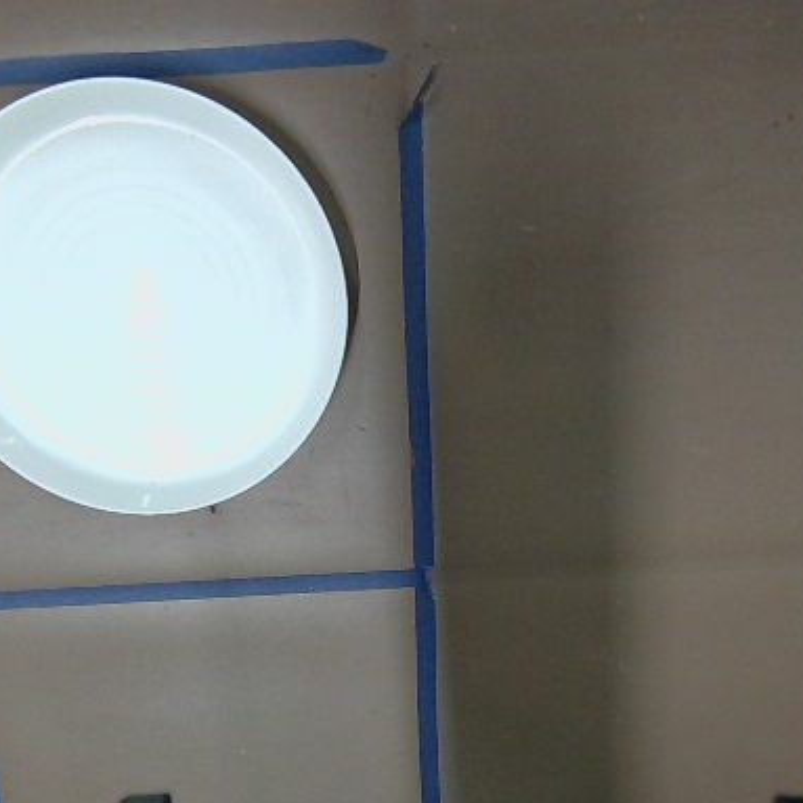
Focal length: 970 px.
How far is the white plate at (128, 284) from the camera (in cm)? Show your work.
Physical size ≈ 18.6 cm
Edge pixels: (131, 80), (131, 512)
Apparent size = 512 − 80 = 432 px
Distance from the camera = focal length × physical size / apparent size = 970 × 18.6 / 432 = 41.8 cm
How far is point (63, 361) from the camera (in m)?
0.436
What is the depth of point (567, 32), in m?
0.392
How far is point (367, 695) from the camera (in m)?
0.499
